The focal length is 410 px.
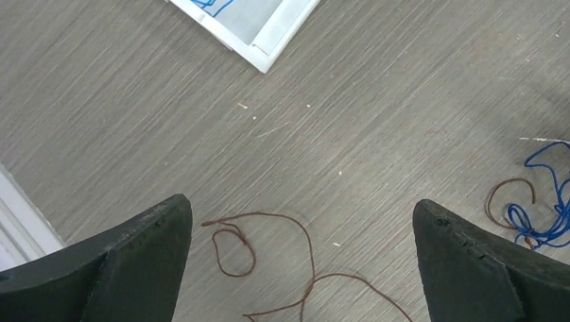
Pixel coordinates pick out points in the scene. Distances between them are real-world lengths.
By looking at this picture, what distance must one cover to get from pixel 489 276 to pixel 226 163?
35.0 centimetres

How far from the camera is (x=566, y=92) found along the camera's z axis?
1.176 feet

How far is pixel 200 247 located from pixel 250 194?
7.5 centimetres

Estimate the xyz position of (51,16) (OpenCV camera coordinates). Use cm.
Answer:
(-25.9, -16.1, 46.3)

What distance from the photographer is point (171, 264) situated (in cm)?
13.0

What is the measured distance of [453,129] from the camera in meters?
0.38

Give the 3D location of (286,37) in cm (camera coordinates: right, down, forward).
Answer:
(0.2, -11.5, 37.9)

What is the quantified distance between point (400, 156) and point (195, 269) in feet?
0.77

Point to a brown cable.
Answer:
(308, 290)

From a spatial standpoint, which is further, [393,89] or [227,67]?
[227,67]

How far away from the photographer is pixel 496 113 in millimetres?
370

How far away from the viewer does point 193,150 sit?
0.43 meters

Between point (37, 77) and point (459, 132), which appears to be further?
point (37, 77)

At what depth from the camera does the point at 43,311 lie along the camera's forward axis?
6.8 cm

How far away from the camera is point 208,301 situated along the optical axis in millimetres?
419

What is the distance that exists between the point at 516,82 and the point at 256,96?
0.817ft

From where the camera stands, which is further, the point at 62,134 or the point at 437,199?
the point at 62,134

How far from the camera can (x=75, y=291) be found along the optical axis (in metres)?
0.08
